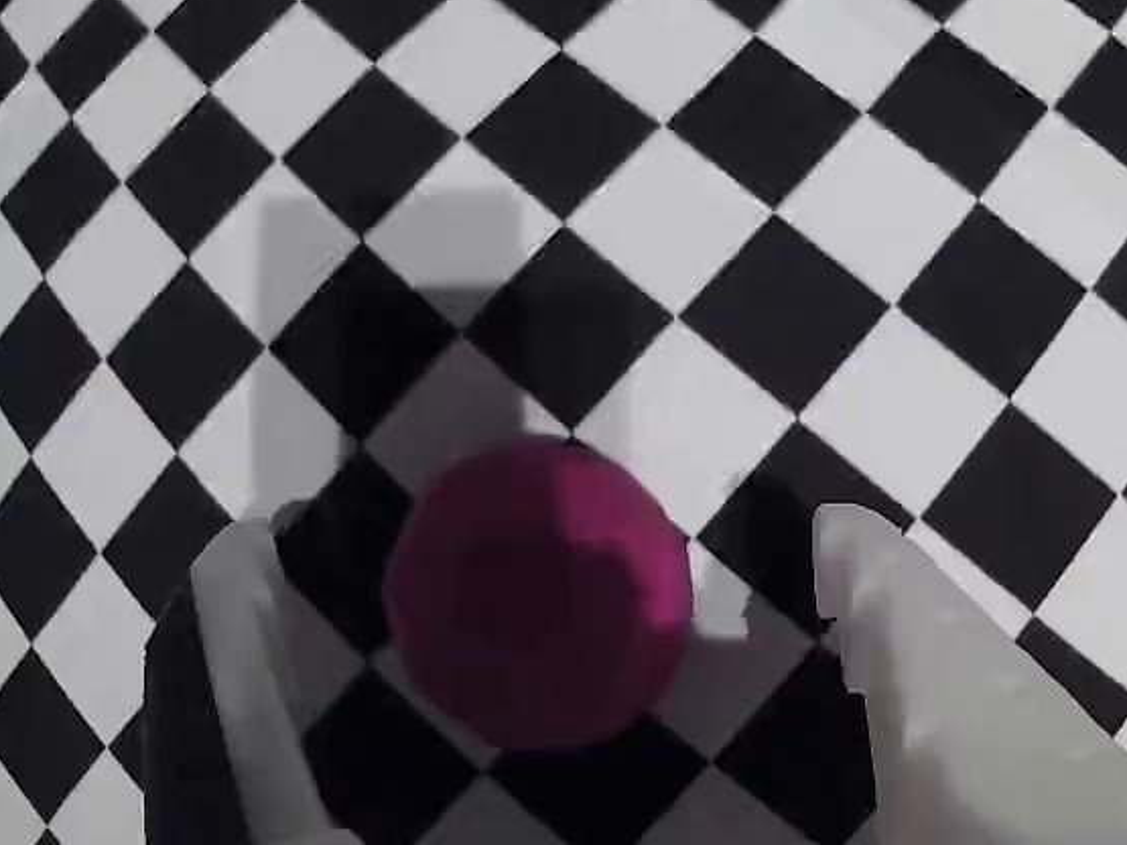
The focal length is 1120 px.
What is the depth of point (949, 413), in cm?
14.3
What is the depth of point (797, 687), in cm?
13.2
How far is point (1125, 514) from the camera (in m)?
0.139
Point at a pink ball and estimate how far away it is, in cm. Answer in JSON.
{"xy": [537, 592], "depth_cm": 10.6}
